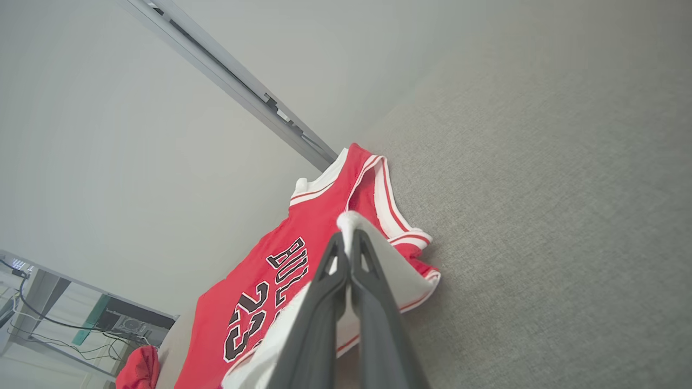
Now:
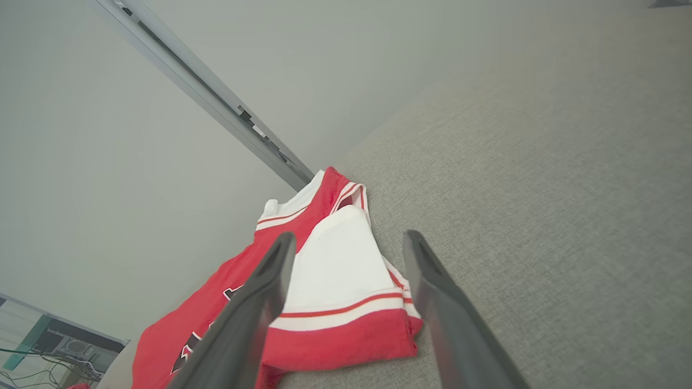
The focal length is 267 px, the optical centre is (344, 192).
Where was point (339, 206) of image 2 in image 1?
[363, 178]
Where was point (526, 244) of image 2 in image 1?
[527, 194]
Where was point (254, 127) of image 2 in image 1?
[278, 112]
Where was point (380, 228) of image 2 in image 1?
[400, 193]
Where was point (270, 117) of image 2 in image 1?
[294, 102]
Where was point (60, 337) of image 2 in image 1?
[117, 316]
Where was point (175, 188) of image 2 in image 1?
[212, 174]
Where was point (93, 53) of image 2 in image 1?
[132, 54]
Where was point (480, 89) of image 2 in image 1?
[493, 60]
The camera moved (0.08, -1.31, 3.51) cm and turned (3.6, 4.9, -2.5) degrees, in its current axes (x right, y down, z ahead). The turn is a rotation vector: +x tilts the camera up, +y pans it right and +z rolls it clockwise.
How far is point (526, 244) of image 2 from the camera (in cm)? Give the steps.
Match in image 1: (527, 194)
Lens distortion: small
Without the rotation = (527, 194) rotated by (-3.6, -4.9, 2.5) degrees = (495, 217)
Disparity in x = 495 - 526 = -31 px
Pixels from centre = 495 - 344 = 151 px
Depth = (focal length * move right - pixels from centre * move ahead) / disparity = (267 * 0.08 - 151 * 3.51) / (-31) = (21.36 - 530.01) / (-31) = -508.65 / (-31) = 16.4 cm
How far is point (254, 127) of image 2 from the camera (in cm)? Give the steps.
Match in image 1: (278, 112)
Lens distortion: small
Without the rotation = (278, 112) rotated by (-3.6, -4.9, 2.5) degrees = (258, 125)
Disparity in x = 258 - 254 = 4 px, too small to triangulate
Depth: about 61.9 cm
